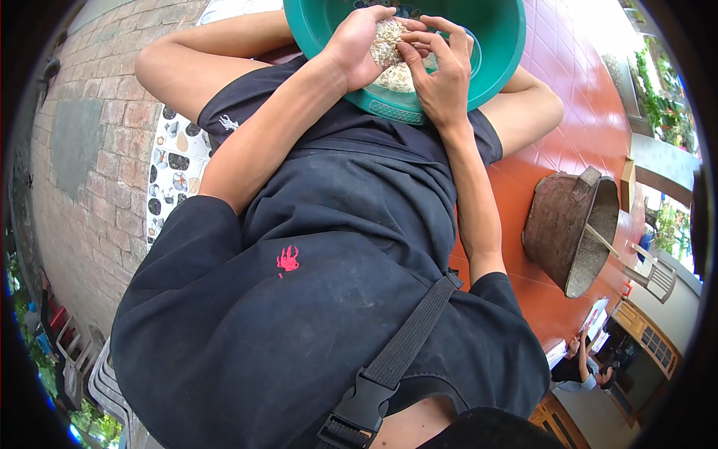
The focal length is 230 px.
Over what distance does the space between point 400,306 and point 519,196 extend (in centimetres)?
51.9

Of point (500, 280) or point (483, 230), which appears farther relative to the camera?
point (483, 230)

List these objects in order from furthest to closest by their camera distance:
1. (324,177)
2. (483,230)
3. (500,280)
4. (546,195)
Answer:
(546,195) > (483,230) > (500,280) > (324,177)

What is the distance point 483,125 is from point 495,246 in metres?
0.20

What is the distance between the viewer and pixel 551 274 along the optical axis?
440 millimetres

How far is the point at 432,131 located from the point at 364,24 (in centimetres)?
17.4

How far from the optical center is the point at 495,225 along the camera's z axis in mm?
319

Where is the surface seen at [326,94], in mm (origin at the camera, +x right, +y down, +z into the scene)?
(-31, -133, 210)

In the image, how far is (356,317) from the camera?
0.17 m

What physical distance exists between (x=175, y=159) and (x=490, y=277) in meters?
0.77

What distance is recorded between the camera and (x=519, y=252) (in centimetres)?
56.8

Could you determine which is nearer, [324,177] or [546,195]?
[324,177]

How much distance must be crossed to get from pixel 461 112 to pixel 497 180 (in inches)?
13.15

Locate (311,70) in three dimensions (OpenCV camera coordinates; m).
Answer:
(-0.045, -0.151, 0.187)

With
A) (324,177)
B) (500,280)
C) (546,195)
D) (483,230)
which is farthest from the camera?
(546,195)

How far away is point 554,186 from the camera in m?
0.43

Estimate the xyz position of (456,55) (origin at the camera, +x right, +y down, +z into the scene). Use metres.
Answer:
(0.111, -0.188, 0.188)

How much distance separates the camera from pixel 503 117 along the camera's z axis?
0.998 ft

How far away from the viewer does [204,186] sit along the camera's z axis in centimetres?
24.2

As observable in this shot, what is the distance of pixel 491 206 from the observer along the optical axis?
1.007 feet

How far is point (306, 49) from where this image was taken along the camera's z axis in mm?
198

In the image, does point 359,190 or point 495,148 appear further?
point 495,148

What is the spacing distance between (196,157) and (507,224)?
2.827 feet
